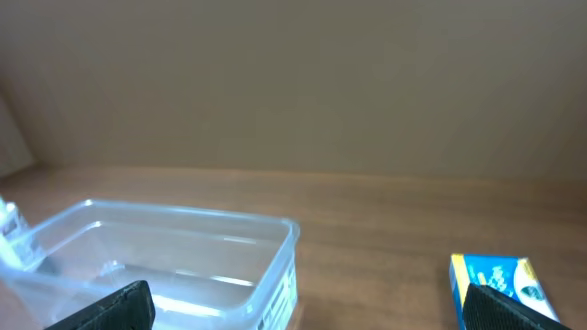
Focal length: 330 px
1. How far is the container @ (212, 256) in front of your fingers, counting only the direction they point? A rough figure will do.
25cm
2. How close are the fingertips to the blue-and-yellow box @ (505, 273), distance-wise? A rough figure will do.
32cm
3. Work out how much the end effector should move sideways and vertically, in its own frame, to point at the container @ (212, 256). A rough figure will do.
13cm to the left, 18cm down
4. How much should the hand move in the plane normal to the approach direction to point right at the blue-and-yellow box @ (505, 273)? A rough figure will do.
20cm to the right, 16cm down
